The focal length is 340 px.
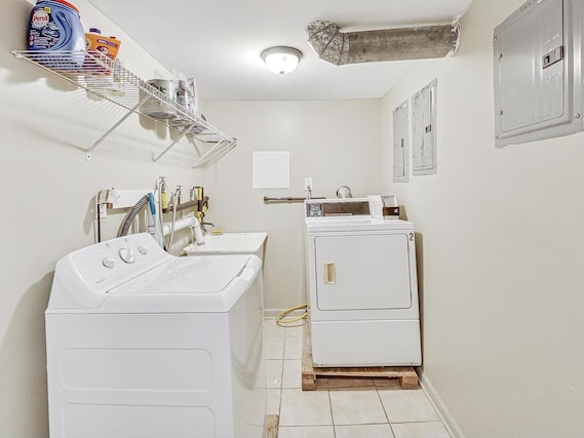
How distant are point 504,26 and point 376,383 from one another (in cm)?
214

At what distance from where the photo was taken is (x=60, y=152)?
4.27ft

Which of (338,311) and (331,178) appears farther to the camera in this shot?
(331,178)

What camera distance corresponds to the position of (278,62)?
2.19 metres

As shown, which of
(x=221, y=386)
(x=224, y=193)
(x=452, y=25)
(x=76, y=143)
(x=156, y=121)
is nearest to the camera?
(x=221, y=386)

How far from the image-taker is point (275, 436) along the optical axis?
1.82 metres

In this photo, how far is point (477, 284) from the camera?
1.58 meters

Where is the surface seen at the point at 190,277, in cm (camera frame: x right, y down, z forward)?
(-41, 23, 135)

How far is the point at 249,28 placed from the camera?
1853 mm

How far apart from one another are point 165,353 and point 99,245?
58cm

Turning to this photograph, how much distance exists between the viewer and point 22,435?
3.67 ft

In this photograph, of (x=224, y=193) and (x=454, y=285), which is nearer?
(x=454, y=285)

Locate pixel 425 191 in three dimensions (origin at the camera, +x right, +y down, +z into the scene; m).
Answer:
(0.87, -0.18, 2.24)

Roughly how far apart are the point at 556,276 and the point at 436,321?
1.07 m

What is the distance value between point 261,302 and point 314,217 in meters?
1.43

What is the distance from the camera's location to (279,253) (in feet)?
11.3

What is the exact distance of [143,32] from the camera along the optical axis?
73.6 inches

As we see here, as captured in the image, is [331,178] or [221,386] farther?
[331,178]

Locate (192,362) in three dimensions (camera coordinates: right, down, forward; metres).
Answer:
(-0.32, 0.46, 1.07)

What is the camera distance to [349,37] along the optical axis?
1.82m

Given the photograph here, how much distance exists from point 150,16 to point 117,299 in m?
1.42

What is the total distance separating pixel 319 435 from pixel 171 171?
2.00m

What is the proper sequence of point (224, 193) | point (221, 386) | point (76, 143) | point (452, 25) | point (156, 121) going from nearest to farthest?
point (221, 386) < point (76, 143) < point (452, 25) < point (156, 121) < point (224, 193)
